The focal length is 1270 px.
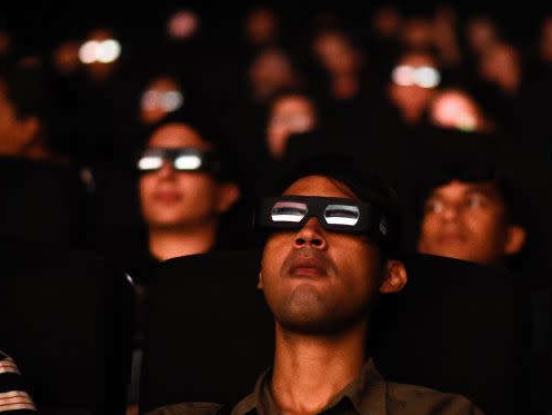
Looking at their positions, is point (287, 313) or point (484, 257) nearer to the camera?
point (287, 313)

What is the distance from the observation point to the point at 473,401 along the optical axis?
2.43 metres

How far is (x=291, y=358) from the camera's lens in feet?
8.06

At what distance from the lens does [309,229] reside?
8.26 feet

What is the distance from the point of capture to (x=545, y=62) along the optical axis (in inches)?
323

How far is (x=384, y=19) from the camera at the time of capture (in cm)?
965

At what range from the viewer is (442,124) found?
538 cm

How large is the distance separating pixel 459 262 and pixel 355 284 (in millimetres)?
226

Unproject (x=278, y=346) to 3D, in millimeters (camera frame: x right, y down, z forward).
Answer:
(4, 272, 2486)

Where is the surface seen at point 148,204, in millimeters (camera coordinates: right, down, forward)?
(-372, -9, 3734)

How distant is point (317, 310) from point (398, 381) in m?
0.24

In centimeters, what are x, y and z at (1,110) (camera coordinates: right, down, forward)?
(-104, -37, 491)

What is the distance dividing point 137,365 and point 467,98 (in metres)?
2.52

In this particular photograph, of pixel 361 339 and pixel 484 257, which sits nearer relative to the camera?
pixel 361 339

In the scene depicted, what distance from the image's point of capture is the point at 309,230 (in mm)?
2515

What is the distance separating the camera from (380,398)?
7.79ft

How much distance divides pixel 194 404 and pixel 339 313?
0.33 metres

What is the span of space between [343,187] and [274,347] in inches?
14.1

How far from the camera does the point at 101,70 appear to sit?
8.02 metres

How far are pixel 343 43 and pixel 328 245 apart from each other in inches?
221
